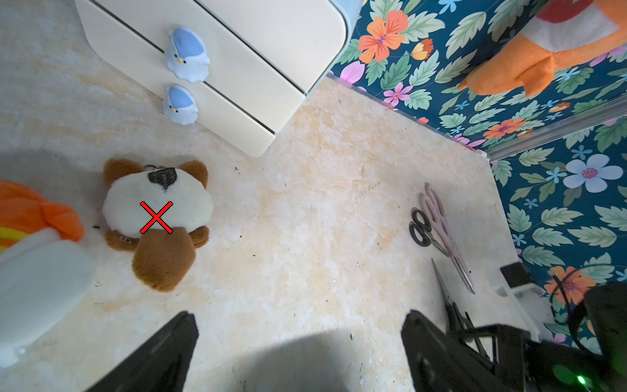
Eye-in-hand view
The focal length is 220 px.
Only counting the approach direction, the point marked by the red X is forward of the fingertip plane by 7.6 cm.
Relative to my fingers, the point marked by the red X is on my left.
